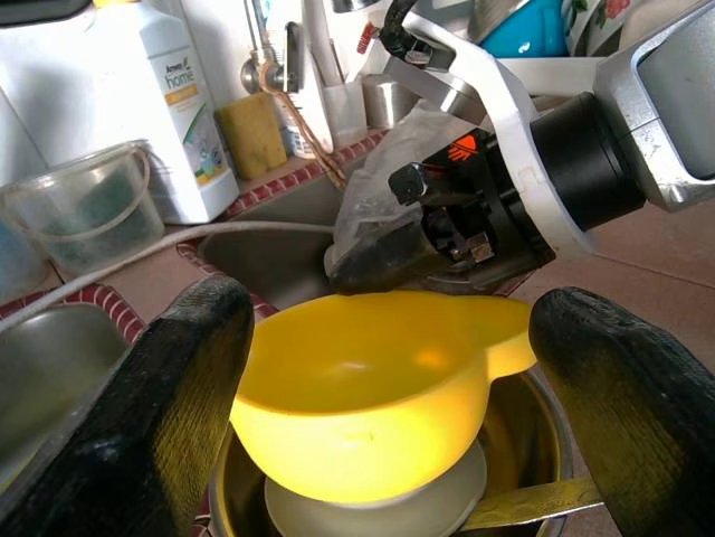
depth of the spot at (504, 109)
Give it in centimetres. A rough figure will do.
In camera coordinates, the spot at (504, 109) has a depth of 16 centimetres.

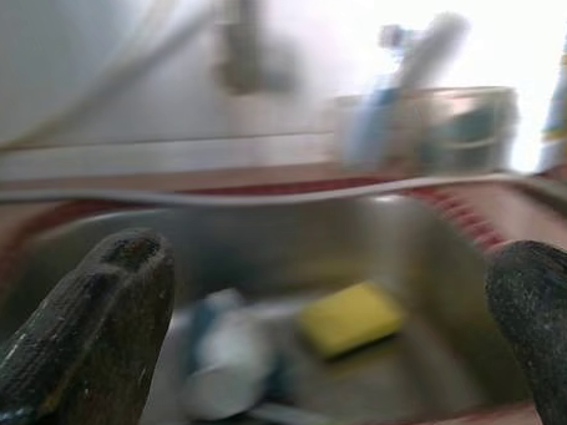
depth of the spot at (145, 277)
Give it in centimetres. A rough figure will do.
In camera coordinates, the spot at (145, 277) has a depth of 8 centimetres.

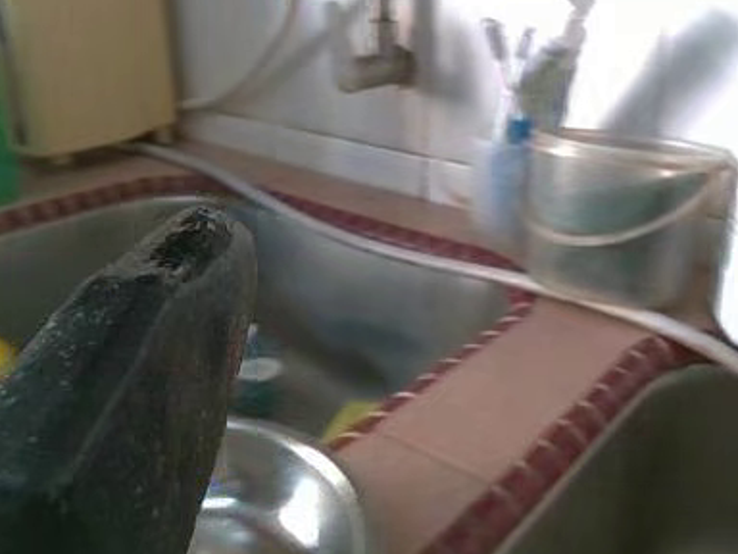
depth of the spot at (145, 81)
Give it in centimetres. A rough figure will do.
In camera coordinates, the spot at (145, 81) has a depth of 77 centimetres.

